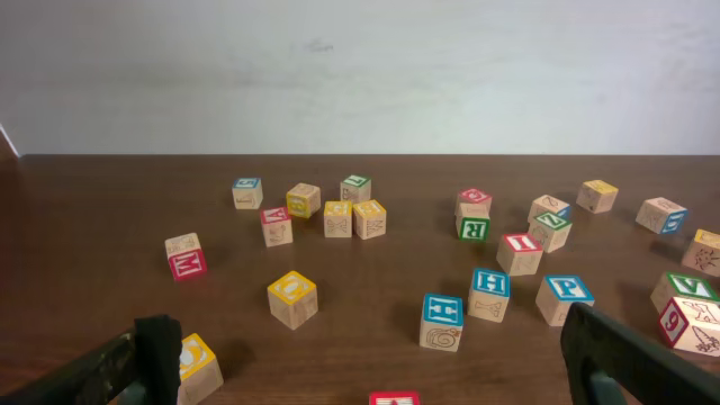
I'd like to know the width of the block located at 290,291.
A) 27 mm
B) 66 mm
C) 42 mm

C)

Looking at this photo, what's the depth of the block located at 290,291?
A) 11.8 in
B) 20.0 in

A)

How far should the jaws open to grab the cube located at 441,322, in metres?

0.031 m

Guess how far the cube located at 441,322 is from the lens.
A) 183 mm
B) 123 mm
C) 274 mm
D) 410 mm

C)

